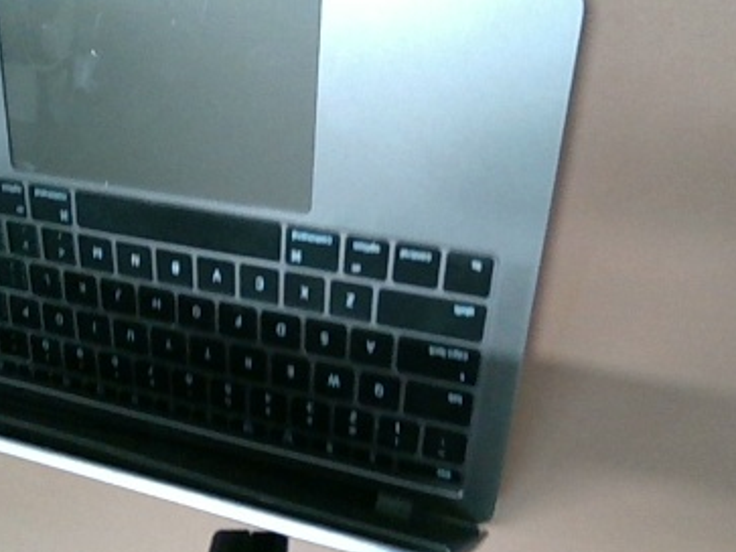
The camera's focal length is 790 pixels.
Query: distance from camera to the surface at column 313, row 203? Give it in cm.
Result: About 29.3 cm
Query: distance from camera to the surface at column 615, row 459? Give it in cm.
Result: About 30.6 cm
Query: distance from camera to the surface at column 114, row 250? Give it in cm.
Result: About 32.5 cm
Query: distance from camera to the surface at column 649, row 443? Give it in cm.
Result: About 30.0 cm
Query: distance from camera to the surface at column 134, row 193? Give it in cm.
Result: About 31.2 cm
